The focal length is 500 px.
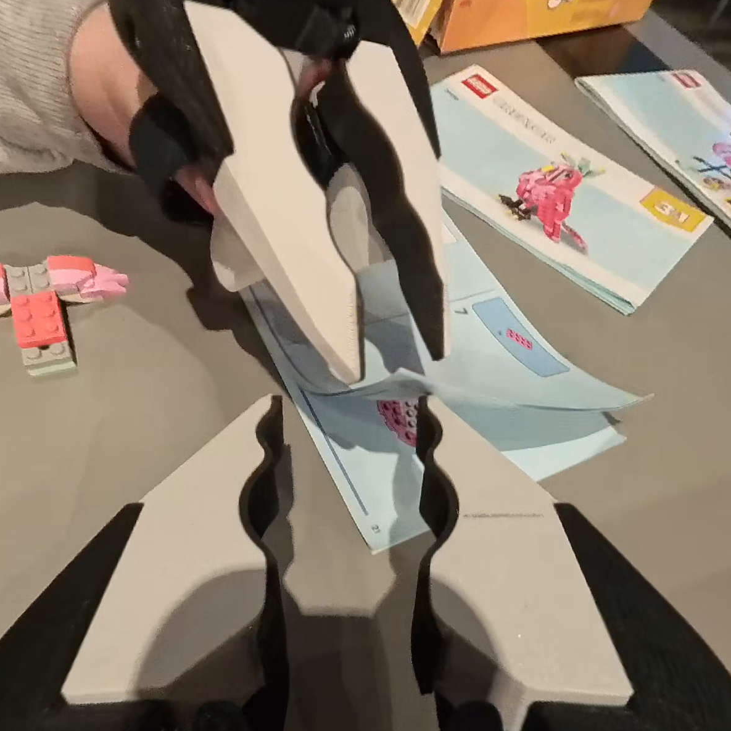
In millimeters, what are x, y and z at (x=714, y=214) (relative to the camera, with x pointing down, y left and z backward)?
(-92, -225, -352)

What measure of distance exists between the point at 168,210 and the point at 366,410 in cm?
10.5

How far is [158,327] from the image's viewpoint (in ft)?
0.69

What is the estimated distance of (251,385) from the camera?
0.20 metres

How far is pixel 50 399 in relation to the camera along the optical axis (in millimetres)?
182

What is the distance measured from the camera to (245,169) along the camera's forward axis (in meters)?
0.13

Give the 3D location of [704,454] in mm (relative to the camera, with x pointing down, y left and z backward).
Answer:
(42, -148, -219)

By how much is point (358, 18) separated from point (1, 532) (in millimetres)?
199

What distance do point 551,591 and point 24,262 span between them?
244 millimetres

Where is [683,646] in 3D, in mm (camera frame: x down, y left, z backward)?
(39, -44, -64)

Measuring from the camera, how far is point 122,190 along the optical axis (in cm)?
26.4

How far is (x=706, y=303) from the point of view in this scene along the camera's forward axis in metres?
0.29

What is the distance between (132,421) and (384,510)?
0.326 ft

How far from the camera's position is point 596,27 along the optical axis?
0.51 metres

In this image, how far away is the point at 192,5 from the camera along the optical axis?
0.14 m

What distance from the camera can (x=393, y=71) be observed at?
0.18 meters

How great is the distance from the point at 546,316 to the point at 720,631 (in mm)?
153
